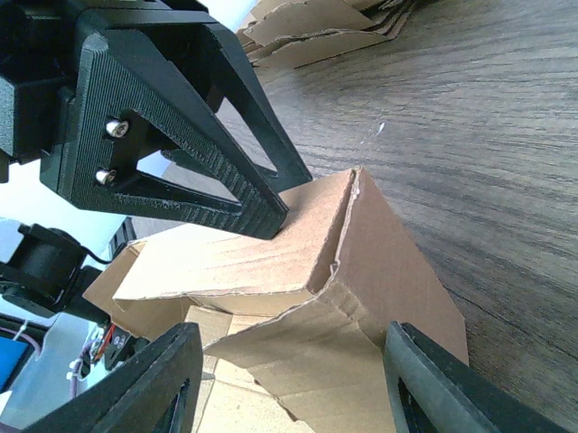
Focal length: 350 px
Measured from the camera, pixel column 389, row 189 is 23.1 cm away.
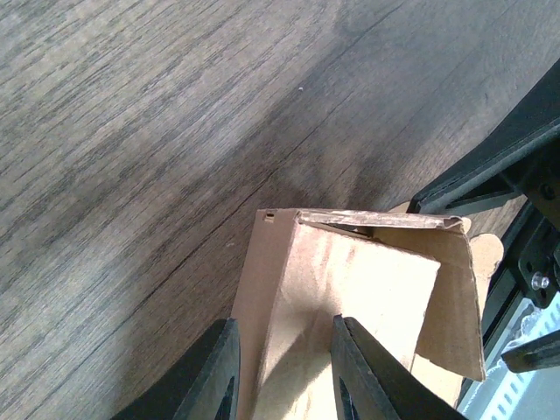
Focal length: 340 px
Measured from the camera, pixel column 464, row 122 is 24.5 cm away.
